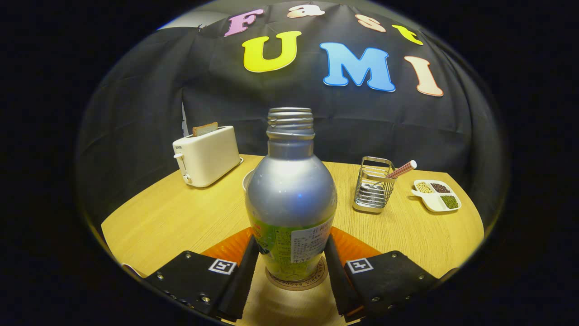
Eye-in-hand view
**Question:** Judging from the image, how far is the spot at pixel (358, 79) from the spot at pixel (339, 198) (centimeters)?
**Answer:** about 54.0 centimeters

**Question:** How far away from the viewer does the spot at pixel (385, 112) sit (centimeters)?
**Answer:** about 48.3 centimeters

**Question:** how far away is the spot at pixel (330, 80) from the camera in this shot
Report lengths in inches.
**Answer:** about 19.5 inches

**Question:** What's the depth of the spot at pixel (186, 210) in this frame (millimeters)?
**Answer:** about 295 millimeters

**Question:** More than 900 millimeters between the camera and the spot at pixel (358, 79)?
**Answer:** no

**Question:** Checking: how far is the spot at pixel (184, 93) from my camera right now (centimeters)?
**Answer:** about 69.1 centimeters

